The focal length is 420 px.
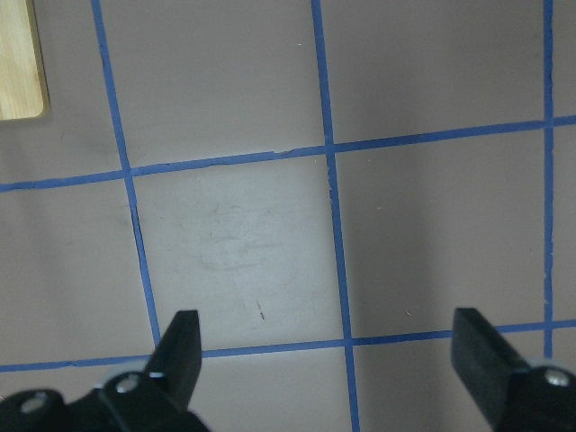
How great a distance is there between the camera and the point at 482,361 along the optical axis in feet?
0.393

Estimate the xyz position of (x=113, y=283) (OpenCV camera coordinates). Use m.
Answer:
(-0.226, 0.086, 0.522)

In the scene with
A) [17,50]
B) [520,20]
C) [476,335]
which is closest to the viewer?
[476,335]

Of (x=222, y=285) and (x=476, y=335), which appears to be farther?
(x=222, y=285)

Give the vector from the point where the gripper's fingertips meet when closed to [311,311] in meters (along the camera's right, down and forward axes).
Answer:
(0.008, 0.081, 0.357)

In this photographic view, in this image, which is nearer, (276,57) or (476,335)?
(476,335)

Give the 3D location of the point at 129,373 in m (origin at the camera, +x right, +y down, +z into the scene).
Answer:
(-0.041, 0.039, 0.104)

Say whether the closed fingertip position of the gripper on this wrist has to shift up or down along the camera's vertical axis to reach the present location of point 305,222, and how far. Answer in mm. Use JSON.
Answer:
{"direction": "up", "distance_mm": 29}

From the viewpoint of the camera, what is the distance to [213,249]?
507mm

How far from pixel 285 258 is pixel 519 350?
30.7cm

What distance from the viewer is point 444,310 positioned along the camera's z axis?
0.507 meters

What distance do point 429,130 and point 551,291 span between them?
24.0 centimetres

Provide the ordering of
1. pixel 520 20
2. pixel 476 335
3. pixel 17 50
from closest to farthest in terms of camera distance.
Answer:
pixel 476 335
pixel 520 20
pixel 17 50

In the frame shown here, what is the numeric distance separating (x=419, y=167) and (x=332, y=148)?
10.1 centimetres

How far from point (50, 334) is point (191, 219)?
0.806 ft

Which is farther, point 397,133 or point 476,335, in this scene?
point 397,133

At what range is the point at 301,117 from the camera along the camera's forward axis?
1.545ft

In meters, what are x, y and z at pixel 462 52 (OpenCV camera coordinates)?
(0.178, -0.173, 0.449)

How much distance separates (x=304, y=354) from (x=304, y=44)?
1.202 ft

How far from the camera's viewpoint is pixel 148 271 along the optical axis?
0.517m

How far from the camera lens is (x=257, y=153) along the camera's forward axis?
0.481 meters

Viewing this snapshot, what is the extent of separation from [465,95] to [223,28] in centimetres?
27.3

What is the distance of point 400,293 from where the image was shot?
505 millimetres

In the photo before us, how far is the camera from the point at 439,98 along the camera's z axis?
0.459m

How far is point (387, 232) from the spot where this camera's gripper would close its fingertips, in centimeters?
34.6

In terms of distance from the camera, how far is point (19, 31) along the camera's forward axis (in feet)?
1.521

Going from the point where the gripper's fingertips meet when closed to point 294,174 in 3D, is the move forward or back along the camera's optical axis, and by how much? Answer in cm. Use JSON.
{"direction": "forward", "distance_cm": 32.5}
